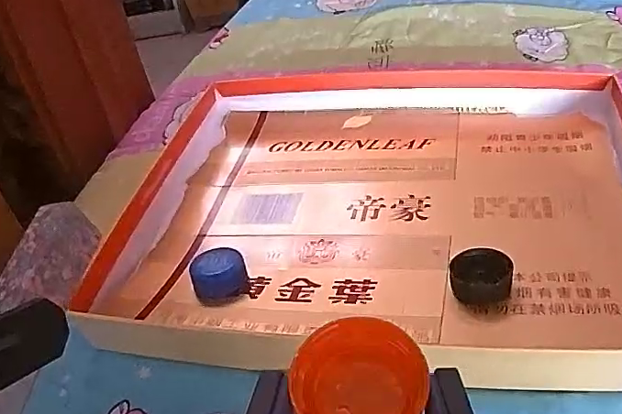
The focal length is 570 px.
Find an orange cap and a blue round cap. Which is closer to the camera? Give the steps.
Orange cap: pixel (360, 375), depth ≈ 12.0 cm
Blue round cap: pixel (217, 272), depth ≈ 28.1 cm
Depths: 12.0 < 28.1
Closer to the camera: orange cap
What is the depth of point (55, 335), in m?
0.144
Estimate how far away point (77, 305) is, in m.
0.268
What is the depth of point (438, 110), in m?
0.396
